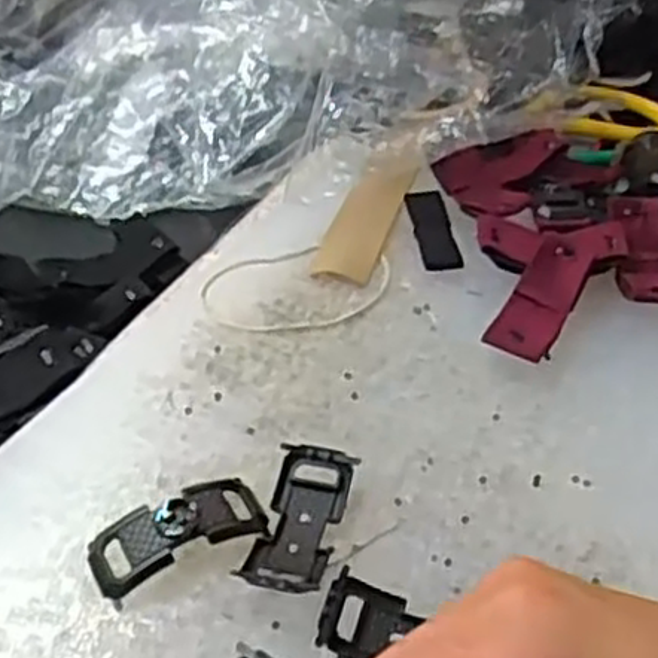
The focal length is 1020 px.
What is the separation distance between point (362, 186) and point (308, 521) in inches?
7.14

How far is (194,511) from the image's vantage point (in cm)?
35.1

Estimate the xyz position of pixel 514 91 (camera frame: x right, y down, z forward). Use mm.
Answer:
(94, -121, 508)

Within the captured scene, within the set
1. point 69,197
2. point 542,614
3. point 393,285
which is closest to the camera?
point 542,614

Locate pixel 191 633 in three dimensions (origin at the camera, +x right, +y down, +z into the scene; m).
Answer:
(-0.042, 0.095, 0.332)

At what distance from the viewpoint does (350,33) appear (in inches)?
23.64

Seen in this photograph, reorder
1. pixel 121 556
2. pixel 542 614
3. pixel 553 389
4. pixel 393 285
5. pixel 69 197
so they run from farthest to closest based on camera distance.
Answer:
1. pixel 69 197
2. pixel 393 285
3. pixel 553 389
4. pixel 121 556
5. pixel 542 614

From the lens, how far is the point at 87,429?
1.290 feet

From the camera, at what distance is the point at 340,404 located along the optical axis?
0.402 m

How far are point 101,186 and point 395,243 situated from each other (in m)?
0.185

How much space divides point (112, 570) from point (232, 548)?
39 mm

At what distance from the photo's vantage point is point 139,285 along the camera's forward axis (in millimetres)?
499

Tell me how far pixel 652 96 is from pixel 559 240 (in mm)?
261

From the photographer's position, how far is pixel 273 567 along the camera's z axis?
1.125ft

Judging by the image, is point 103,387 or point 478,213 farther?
point 478,213

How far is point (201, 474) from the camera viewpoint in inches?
14.92

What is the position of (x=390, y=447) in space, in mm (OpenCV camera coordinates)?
(23, 44, 385)

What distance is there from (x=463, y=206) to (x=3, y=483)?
0.235m

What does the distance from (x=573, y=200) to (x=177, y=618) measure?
0.855ft

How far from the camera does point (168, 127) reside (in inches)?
22.00

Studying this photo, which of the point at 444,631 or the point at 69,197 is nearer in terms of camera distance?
the point at 444,631

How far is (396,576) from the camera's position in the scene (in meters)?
0.345

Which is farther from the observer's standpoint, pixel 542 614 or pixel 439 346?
pixel 439 346
